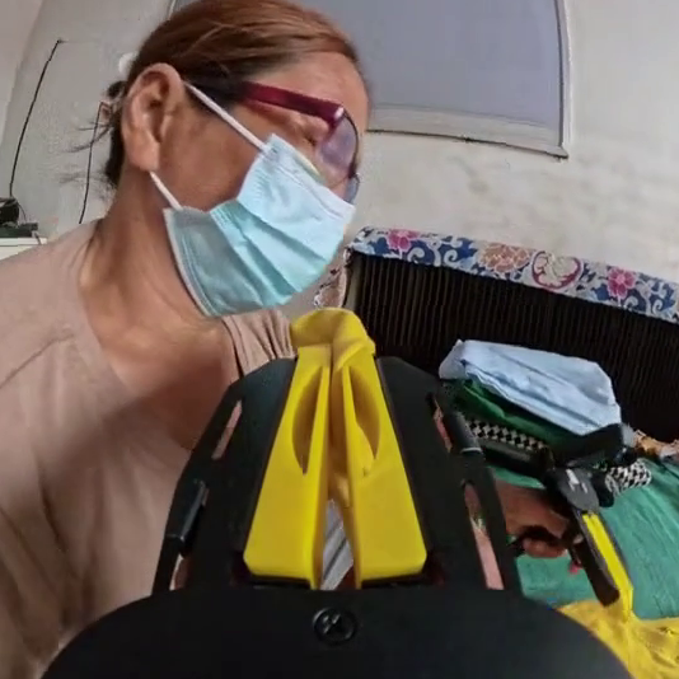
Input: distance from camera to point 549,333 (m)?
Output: 1.559 meters
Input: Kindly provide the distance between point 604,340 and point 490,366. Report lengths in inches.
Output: 32.4 inches
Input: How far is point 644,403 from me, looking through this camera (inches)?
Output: 56.8 inches
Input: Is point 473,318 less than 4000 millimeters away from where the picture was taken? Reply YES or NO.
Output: YES
